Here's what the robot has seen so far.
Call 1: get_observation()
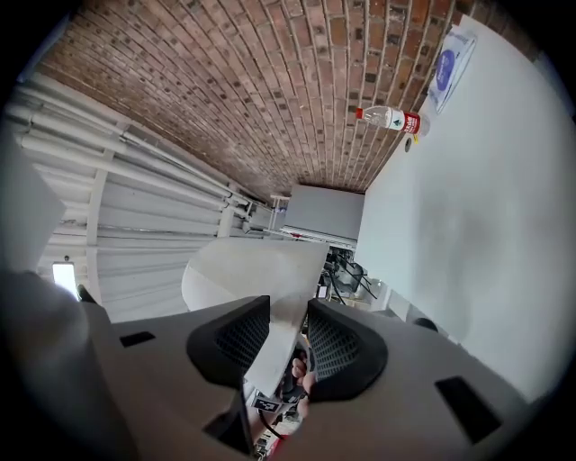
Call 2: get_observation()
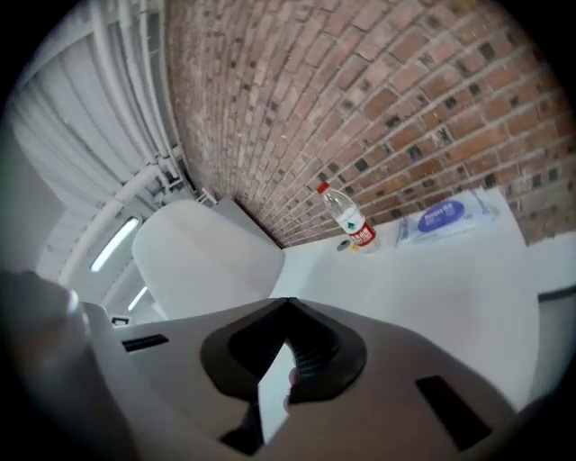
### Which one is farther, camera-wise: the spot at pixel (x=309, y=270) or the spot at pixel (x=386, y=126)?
spot at pixel (x=309, y=270)

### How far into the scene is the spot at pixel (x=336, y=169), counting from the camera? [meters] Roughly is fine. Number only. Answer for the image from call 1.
1.08

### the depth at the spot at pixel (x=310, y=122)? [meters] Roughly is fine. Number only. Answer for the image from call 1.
0.63

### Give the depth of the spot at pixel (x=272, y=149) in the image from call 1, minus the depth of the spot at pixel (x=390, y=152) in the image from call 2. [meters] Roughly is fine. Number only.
0.65

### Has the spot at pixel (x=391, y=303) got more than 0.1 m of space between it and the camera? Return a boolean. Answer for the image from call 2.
true

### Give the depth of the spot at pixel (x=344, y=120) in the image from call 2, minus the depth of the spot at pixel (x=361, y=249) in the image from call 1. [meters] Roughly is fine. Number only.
-0.55

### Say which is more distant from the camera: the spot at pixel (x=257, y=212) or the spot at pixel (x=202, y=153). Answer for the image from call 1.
spot at pixel (x=257, y=212)

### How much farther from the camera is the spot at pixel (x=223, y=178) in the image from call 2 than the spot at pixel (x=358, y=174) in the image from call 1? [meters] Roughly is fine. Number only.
0.18

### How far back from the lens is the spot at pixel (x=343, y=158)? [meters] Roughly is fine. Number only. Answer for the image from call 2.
0.45

